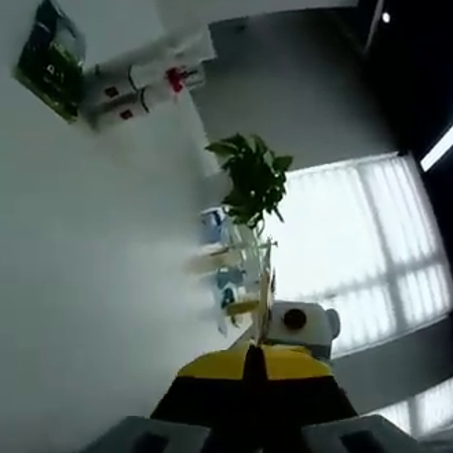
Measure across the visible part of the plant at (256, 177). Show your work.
Actual size ~ 33.0 cm
Endpoints: (244, 136), (267, 212)
Apparent size = sqrt((267 - 244)**2 + (212 - 136)**2) = 79 px
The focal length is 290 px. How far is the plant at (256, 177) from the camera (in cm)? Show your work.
Depth = focal length * actual size / apparent size = 290 * 33.0 / 79 = 121.1 cm
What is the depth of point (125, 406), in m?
0.255
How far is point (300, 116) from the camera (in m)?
2.785
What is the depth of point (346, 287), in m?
2.420
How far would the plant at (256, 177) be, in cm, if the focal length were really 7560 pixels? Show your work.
Depth = focal length * actual size / apparent size = 7560 * 33.0 / 79 = 3158.0 cm
